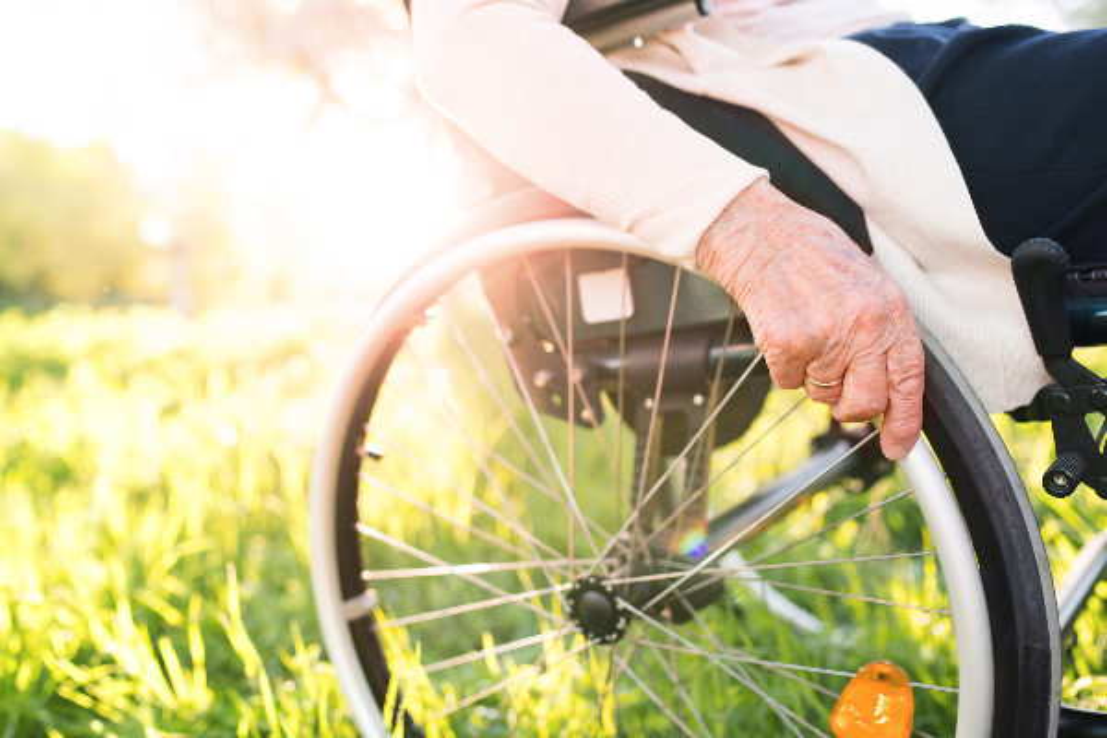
> Looking at this photo, what's the depth of the push rim located at <362, 403>? Answer in a sentence.
The depth is 0.696 m.
> What depth would a depth sensor at the camera report for the metal spoke located at <764, 567>? Answer in a sentence.
Its depth is about 0.572 m.
> How far off is the metal spoke located at <764, 567> from the push rim located at <362, 403>? Tell me briefly.
About 0.335 m apart.
> Please report the distance between the lens and the spot at pixel <1085, 465>. Tell me briefly.
0.485 m.
> For this photo, is the spot at pixel <434, 297> or the spot at pixel <971, 428> closer to the camera? Tell me briefly.
Looks like the spot at pixel <971, 428>.
> What distance is the spot at pixel <934, 325> from the camera at? Answer in a sentence.
The camera is 0.515 m from the spot at pixel <934, 325>.
> Let me check the distance from the spot at pixel <934, 325> to the spot at pixel <971, 428>. Tell me briefly.
Around 0.069 m.
> how far is it the spot at pixel <1085, 465> to the spot at pixel <434, 297>
Tell me briefly.
Roughly 0.430 m.
